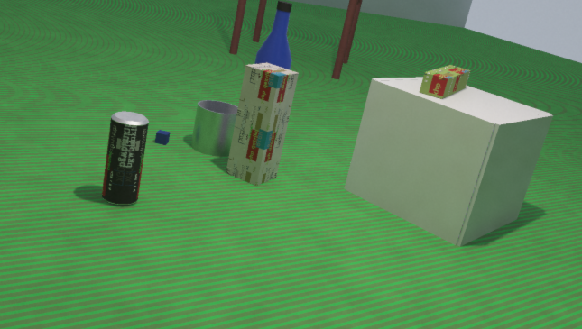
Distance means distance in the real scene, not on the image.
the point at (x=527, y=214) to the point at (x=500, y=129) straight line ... 36.7 centimetres
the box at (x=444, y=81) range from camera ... 109.0 centimetres
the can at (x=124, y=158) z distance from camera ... 92.3 centimetres
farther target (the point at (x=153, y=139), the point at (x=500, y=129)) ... The point at (x=153, y=139)
